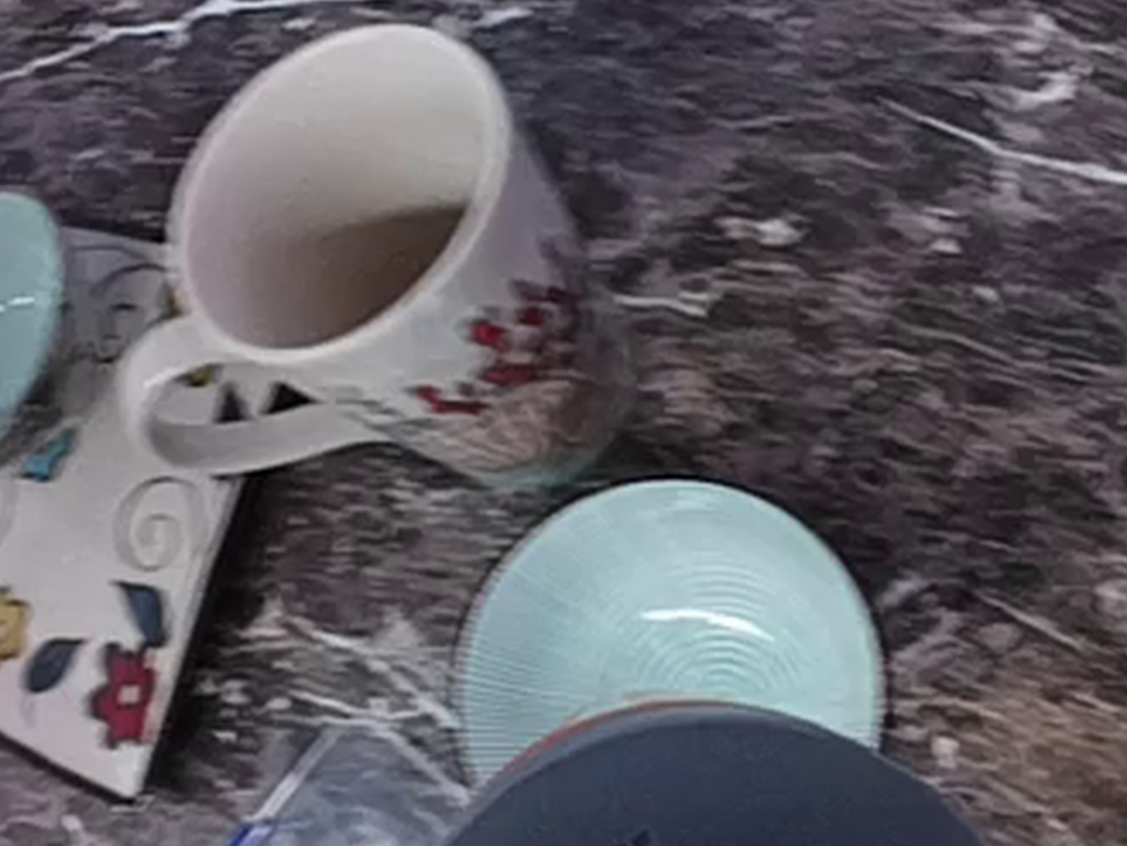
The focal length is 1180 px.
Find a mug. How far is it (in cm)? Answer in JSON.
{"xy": [371, 227], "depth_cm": 32.5}
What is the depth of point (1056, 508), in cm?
33.4
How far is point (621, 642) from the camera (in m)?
0.325
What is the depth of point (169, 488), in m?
0.403
